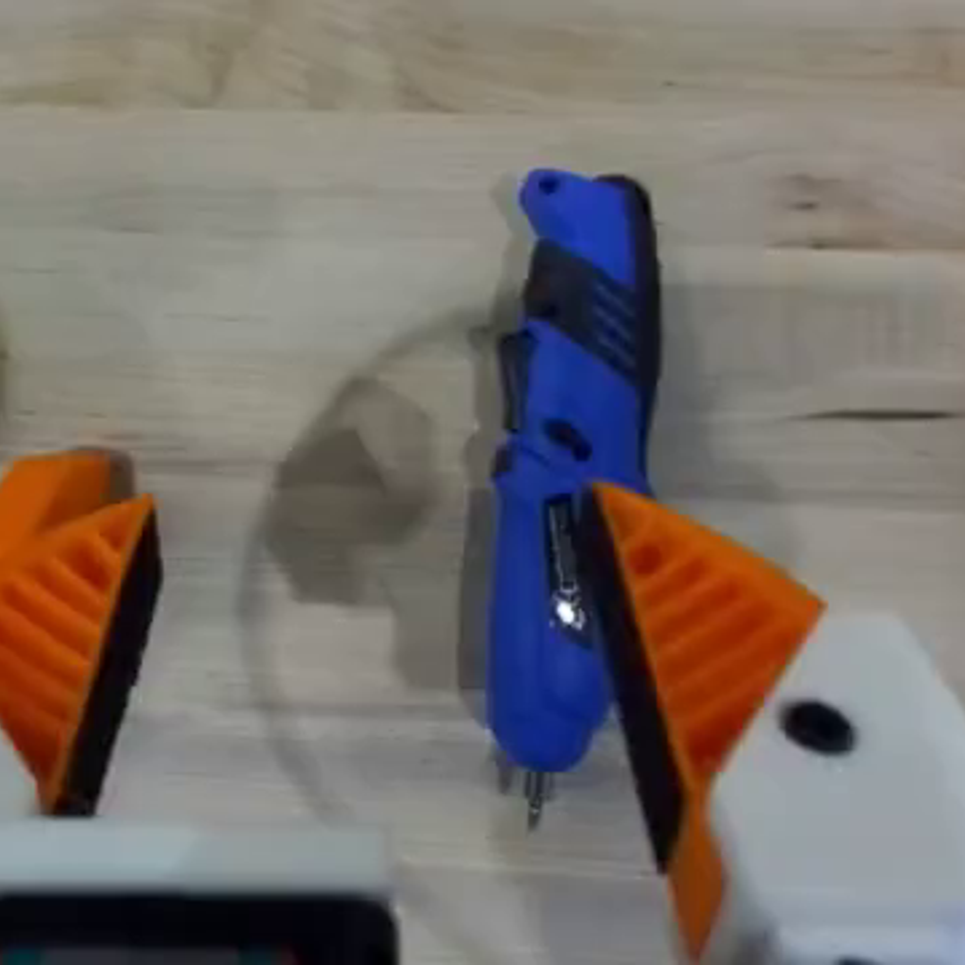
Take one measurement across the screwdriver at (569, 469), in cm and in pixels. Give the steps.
Real size ≈ 22.1 cm
Opposite edges: (544, 798), (593, 178)
Size in the image = sqrt((593 - 544)^2 + (798 - 178)^2) = 622 px
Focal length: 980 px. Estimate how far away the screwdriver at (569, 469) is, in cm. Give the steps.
Depth = focal length * real size / size in the image = 980 * 22.1 / 622 = 34.8 cm
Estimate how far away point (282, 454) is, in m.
0.374
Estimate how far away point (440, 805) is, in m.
0.378
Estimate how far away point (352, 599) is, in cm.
37.5
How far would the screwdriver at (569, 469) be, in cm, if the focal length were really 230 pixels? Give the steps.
Depth = focal length * real size / size in the image = 230 * 22.1 / 622 = 8.2 cm
